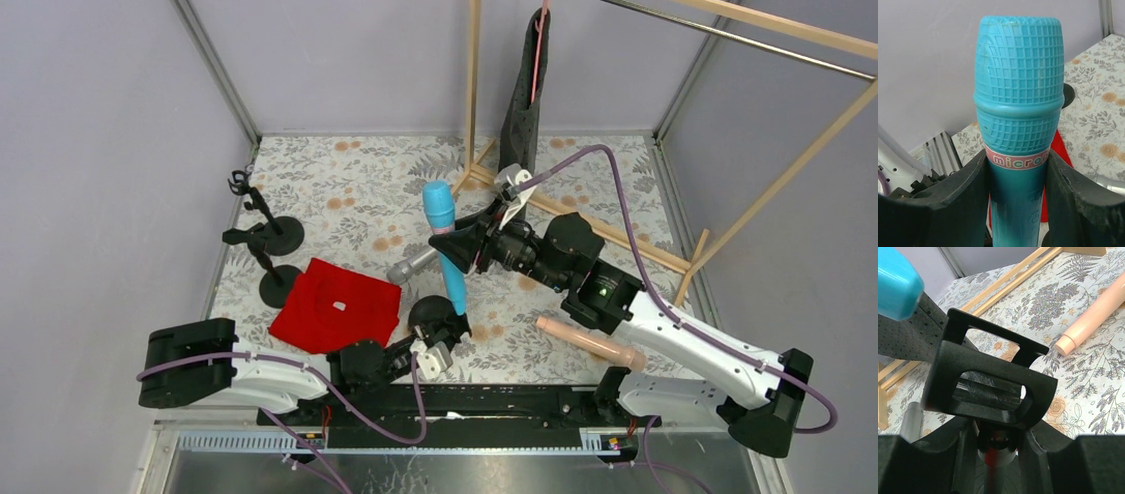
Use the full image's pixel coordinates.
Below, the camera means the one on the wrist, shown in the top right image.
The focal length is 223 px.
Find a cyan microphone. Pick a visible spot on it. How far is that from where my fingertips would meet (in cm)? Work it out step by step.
Where the fingertips would meet: at (1017, 153), depth ≈ 14.9 cm
Cyan microphone: at (1018, 93), depth ≈ 9.3 cm
Forward = object depth - fingertip depth = 9.3 - 14.9 = -5.6 cm
Right of the fingertips ≈ 0.1 cm
Down from the fingertips ≈ -3.2 cm
Distance = √(forward² + right² + down²) = √((-5.6)² + 0.1² + (-3.2)²) = 6.5 cm
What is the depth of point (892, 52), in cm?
58.9
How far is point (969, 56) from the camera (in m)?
0.687
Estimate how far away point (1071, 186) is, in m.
0.083
